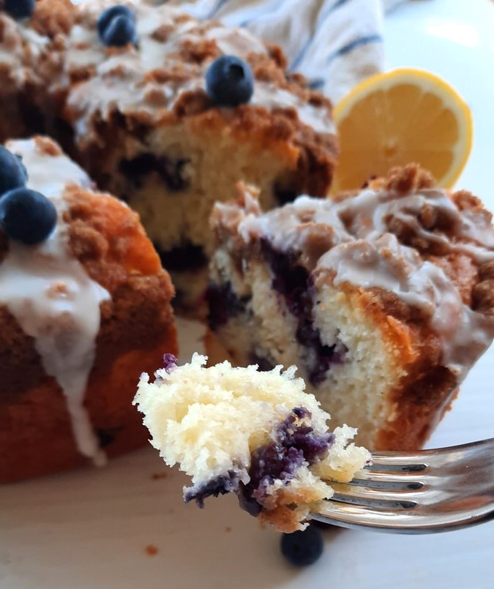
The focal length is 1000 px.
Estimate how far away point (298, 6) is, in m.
0.435
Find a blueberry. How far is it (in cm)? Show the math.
Location: (230, 81)
Opposite edges: (219, 57), (238, 104)
Apparent span = √((238 − 219)² + (104 − 57)²) = 51 px
Actual span ≈ 1.7 cm
Distance from the camera = focal length × actual span / apparent span = 1000 × 1.7 / 51 = 33.3 cm
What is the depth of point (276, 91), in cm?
34.9
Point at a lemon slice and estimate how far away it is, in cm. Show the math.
Location: (402, 128)
Opposite edges: (339, 138), (471, 118)
Apparent span = √((471 − 339)² + (138 − 118)²) = 134 px
Actual span ≈ 5.0 cm
Distance from the camera = focal length × actual span / apparent span = 1000 × 5.0 / 134 = 37.3 cm
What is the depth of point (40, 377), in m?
0.276
